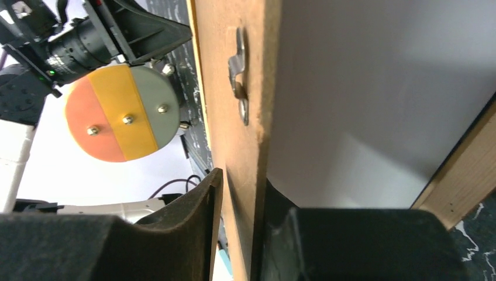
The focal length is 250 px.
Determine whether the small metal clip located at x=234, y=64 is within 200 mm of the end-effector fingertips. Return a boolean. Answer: true
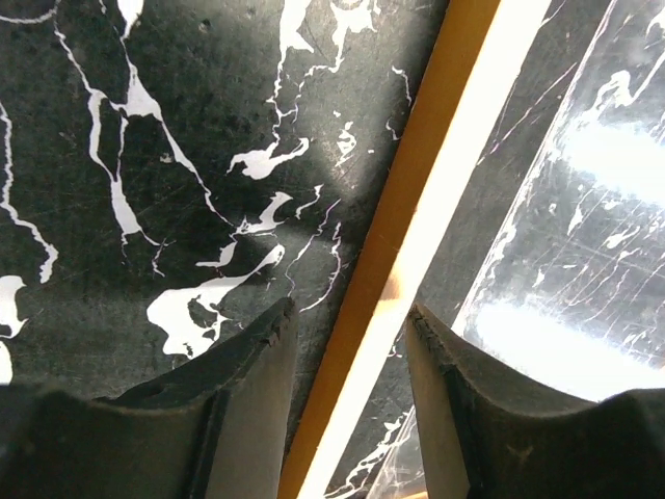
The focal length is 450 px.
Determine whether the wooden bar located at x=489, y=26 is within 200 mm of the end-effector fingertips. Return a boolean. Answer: true
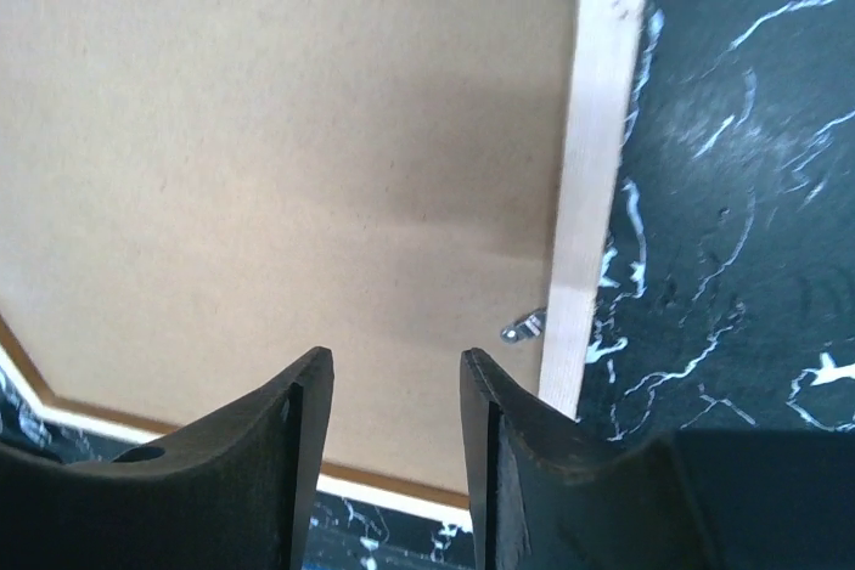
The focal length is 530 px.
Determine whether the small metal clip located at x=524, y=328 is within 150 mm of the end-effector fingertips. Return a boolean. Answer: true
